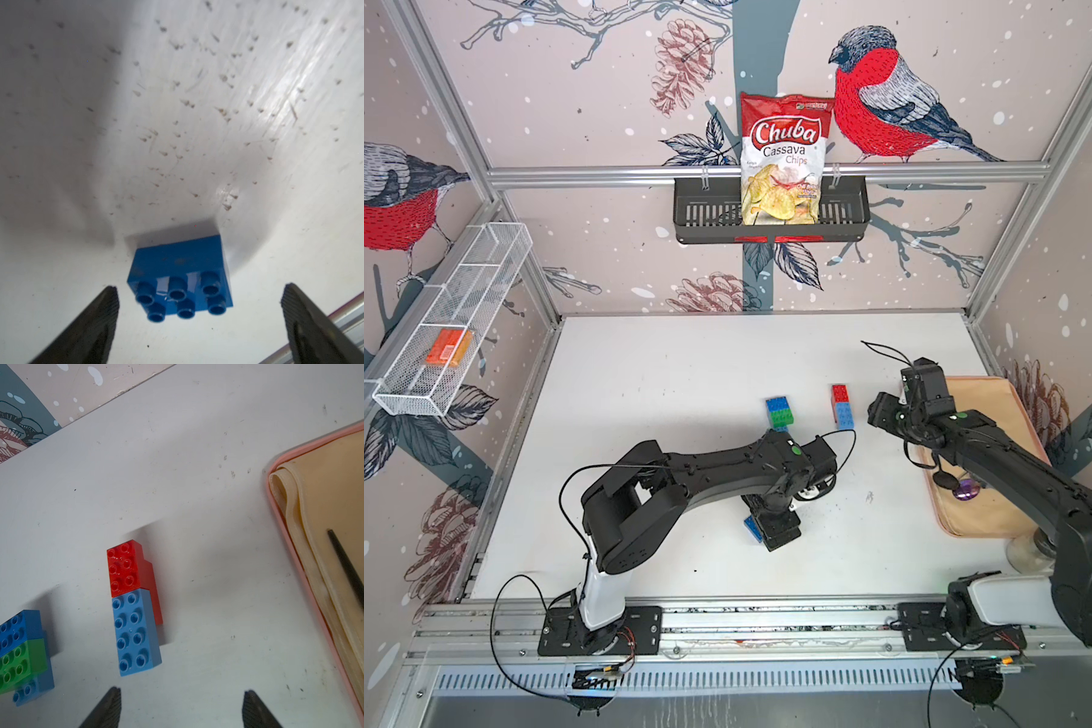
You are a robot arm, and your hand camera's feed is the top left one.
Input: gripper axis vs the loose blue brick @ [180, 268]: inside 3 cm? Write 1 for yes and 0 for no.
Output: 1
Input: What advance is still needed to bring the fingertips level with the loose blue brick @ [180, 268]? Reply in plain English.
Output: Along where the gripper points, the separation between its tips and the loose blue brick @ [180, 268] is 0.7 cm.
